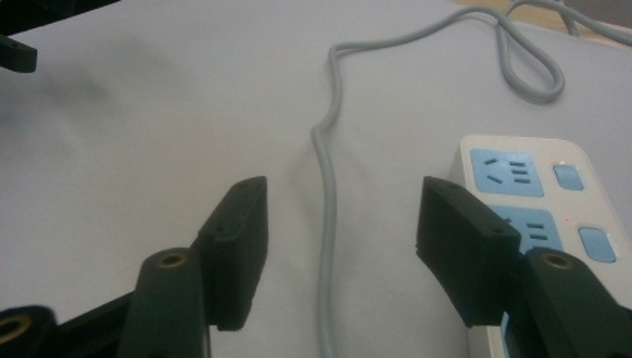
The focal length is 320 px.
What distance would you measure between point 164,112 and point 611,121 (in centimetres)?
36.2

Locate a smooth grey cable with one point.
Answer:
[328, 224]

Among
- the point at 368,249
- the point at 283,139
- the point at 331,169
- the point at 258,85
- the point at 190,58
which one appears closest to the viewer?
the point at 368,249

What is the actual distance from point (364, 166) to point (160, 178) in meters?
0.151

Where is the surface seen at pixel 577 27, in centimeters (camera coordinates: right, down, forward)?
(27.1, -15.7, 33.1)

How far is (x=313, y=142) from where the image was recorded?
244 millimetres

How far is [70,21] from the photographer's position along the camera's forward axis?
16.98 inches

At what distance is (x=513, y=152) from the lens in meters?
0.190

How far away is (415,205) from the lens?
0.676 feet

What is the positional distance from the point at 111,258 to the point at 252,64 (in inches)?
8.75

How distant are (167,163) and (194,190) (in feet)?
0.131

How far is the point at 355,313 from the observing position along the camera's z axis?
0.166 m

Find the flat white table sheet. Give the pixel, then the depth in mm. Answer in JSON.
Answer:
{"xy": [151, 149], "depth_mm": 260}

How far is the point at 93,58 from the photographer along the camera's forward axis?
365 mm

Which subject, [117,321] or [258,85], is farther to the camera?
[258,85]

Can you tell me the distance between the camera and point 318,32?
365mm

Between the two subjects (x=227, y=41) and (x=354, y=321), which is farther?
(x=227, y=41)

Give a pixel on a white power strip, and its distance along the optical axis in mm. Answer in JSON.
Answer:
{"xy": [538, 202], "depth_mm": 167}

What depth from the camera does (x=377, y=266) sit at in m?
0.182

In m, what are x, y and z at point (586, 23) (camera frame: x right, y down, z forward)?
(0.276, -0.159, 0.326)
